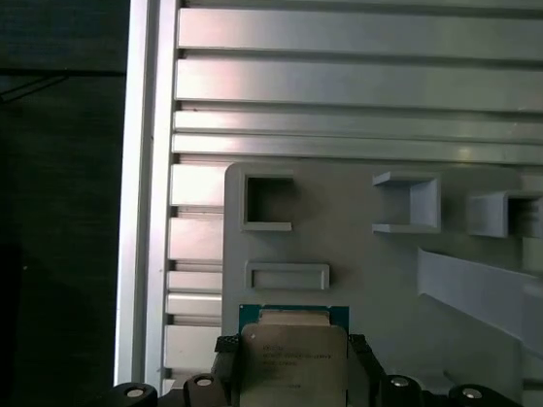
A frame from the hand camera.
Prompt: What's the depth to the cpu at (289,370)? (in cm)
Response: The camera is 15 centimetres from the cpu at (289,370).

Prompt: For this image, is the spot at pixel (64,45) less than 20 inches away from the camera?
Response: No

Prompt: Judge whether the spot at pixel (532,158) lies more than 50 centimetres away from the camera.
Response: No

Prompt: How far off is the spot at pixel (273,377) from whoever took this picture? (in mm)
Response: About 152 millimetres.

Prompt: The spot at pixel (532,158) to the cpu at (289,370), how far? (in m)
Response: Roughly 0.25 metres.

